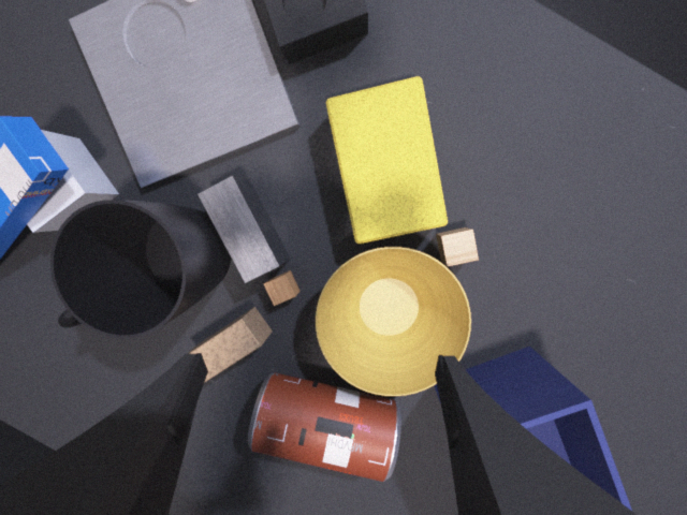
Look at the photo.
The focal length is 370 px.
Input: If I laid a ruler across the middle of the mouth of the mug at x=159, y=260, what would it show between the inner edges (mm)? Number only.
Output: 90
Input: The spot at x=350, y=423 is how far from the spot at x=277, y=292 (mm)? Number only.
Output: 125
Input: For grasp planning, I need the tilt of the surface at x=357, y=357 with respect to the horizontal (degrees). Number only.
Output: 54
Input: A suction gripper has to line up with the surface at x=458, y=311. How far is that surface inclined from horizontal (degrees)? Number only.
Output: 61
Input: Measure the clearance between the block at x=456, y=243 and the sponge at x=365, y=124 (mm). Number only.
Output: 9
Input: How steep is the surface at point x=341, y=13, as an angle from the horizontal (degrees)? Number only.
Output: 0
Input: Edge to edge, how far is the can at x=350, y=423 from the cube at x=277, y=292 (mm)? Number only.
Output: 61
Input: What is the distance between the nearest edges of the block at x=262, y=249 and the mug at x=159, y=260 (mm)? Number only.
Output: 7
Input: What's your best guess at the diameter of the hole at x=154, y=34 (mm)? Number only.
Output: 55
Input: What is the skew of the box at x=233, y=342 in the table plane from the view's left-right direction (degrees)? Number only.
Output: 34
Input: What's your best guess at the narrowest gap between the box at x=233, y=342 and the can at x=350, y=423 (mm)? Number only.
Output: 28
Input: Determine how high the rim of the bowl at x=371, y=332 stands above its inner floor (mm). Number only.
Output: 47
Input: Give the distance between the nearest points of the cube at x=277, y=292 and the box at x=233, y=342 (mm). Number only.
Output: 24
